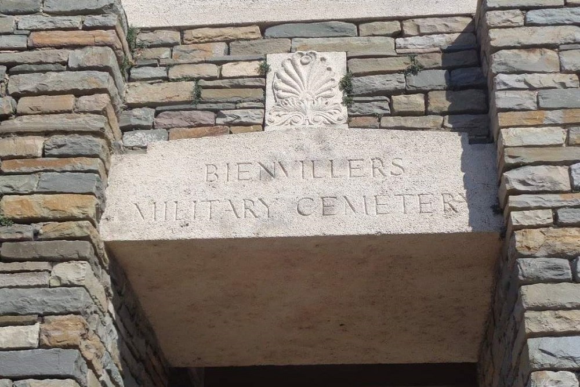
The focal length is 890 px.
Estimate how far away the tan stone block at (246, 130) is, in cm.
475.4
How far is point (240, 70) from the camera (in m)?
4.984
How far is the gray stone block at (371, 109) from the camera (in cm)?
477.0
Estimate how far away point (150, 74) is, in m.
5.012
